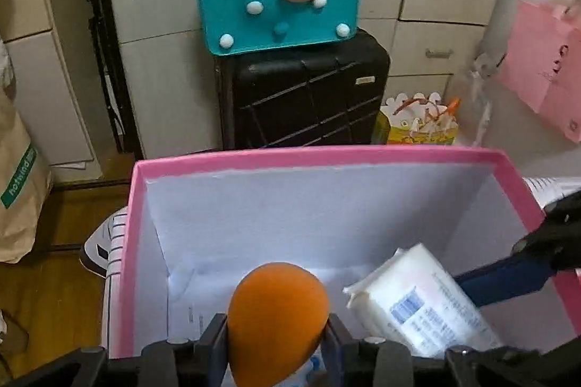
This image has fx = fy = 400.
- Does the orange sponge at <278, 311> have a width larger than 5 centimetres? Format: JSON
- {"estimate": false}
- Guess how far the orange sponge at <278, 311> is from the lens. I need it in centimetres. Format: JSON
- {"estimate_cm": 13.5}
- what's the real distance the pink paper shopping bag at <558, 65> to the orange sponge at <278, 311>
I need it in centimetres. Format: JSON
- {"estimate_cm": 98.5}
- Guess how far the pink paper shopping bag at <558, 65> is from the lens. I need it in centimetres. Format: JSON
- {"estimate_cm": 70.1}
